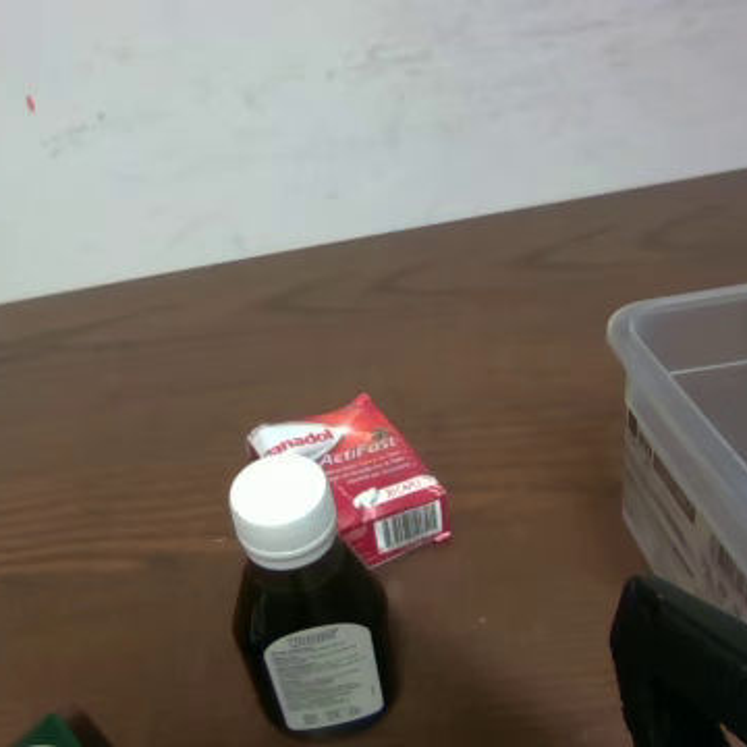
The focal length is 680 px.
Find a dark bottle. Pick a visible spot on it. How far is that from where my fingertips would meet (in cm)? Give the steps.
Where the fingertips would meet: at (269, 613), depth ≈ 9.5 cm
Dark bottle: at (310, 609), depth ≈ 20.6 cm
Ahead = object depth − fingertip depth = 20.6 − 9.5 = 11.1 cm
Right of the fingertips ≈ 1.1 cm
Down from the fingertips ≈ 3.8 cm
Total distance = √(ahead² + right² + down²) = √(11.1² + 1.1² + 3.8²) = 11.8 cm
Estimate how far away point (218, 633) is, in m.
0.291
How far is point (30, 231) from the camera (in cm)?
60.4
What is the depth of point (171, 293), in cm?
59.1
